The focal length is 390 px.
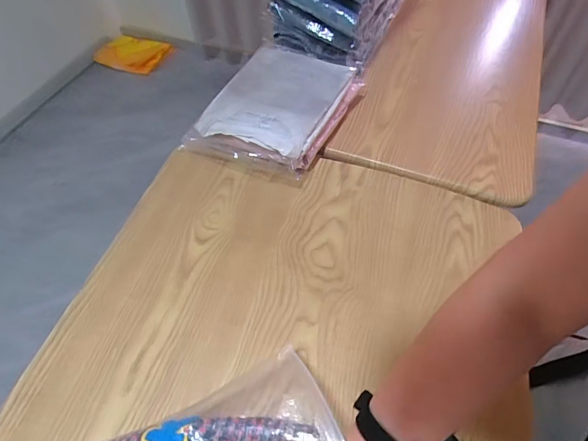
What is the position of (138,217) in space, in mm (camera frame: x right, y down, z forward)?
(-250, -5, 626)

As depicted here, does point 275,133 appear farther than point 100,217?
No

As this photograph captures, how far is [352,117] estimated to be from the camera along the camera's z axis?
73.2 cm

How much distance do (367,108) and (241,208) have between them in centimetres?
32.8

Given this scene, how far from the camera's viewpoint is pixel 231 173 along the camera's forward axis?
26.12 inches

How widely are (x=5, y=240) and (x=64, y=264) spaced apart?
0.25 metres

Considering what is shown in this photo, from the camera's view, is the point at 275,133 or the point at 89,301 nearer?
the point at 89,301

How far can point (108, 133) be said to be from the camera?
1823 mm

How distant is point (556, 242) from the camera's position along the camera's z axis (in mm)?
260

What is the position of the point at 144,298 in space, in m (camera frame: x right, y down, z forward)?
(-0.206, 0.108, 0.537)

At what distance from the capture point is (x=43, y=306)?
1.33 m

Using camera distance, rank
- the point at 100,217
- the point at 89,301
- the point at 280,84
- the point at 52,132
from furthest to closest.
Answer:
the point at 52,132
the point at 100,217
the point at 280,84
the point at 89,301

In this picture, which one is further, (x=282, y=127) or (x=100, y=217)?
(x=100, y=217)

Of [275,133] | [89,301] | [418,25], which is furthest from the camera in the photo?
[418,25]

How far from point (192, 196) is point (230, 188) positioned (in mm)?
65

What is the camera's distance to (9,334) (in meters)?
1.28

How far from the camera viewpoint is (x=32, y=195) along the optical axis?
5.156 feet

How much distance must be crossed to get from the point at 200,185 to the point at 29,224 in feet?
3.86

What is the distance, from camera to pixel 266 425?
15.58 inches

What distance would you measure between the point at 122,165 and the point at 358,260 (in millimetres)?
1439

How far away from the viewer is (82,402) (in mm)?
459

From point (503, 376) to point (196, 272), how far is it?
399 millimetres

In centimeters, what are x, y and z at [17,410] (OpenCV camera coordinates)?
(-32.4, 22.2, 45.6)
